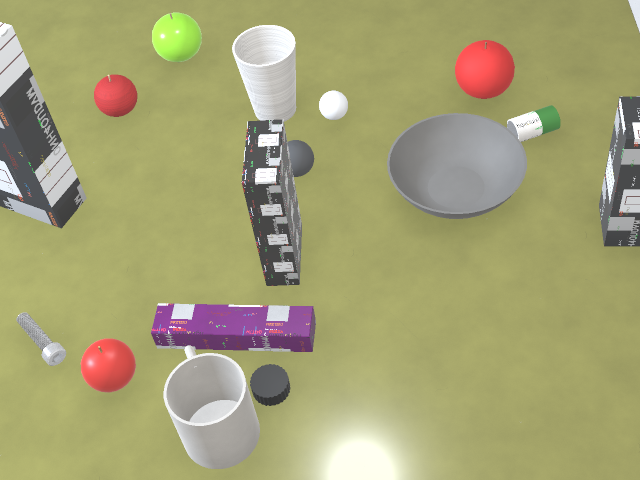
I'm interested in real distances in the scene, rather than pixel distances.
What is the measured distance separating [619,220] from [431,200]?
9.09 inches

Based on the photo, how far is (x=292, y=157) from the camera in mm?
1229

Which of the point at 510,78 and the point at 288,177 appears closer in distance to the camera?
the point at 288,177

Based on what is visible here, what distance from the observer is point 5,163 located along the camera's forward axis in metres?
1.183

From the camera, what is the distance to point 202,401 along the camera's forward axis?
1049mm

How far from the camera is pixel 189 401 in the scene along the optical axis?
3.382 feet

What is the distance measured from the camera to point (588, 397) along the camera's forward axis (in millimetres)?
1020

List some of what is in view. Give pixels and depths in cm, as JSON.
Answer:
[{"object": "bolt", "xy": [42, 340], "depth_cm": 111.5}]

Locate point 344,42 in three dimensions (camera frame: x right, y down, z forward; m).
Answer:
(0.036, -0.293, 1.427)

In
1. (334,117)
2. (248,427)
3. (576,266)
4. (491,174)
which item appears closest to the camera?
(248,427)

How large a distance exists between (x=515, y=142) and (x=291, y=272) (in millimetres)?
326

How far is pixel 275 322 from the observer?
108.1 centimetres

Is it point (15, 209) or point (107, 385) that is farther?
point (15, 209)

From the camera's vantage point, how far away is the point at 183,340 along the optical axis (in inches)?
43.13

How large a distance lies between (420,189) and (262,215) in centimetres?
25.7

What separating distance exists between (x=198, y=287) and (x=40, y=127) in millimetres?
268

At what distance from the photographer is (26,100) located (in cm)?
111.4

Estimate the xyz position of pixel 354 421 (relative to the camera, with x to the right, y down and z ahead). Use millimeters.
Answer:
(37, 194, 1030)
